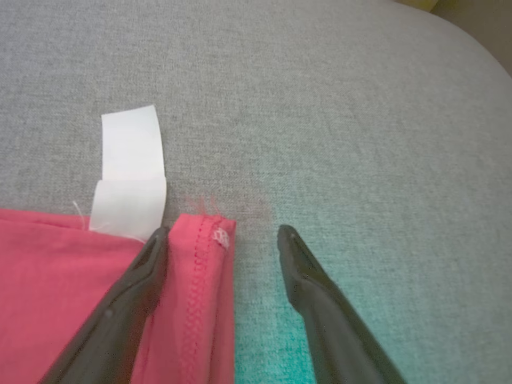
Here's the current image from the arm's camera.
Query: Of the two upright gridlines in a rule-of-thirds overlay, which one, right or left, is closer to the white tag at pixel <128, 206>?
Result: left
Query: Rotate the picture 90 degrees anticlockwise: which edge, bottom or top, is the white tag at pixel <128, 206> now closer to?
Result: bottom
